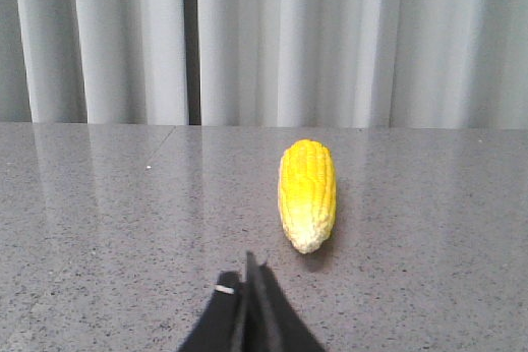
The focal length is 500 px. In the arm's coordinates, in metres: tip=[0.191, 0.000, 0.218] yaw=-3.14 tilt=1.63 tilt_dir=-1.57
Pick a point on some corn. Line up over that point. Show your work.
Corn: pixel (308, 193)
Where the gripper would land: below the image
Offset right in the image ≈ 0.044 m
Offset up in the image ≈ 0.258 m
Image right, in the arm's axes = (cos(yaw), sin(yaw)) = (cos(-3.14), sin(-3.14)) = (-1.000, -0.002)
Image up, in the arm's axes = (-sin(yaw), cos(yaw)) = (0.002, -1.000)
Move = offset right × image right + offset up × image up = 0.044 × (-1.000, -0.002) + 0.258 × (0.002, -1.000) = (-0.043, -0.258) m
Goal = tip + move = (0.191, 0.000) + (-0.043, -0.258) = (0.148, -0.258) m
Distance to move = √((-0.043)² + (-0.258)²) = 0.262 m
Lined up before moving (within 0.02 m)? 0.262 ≥ 0.02, so no
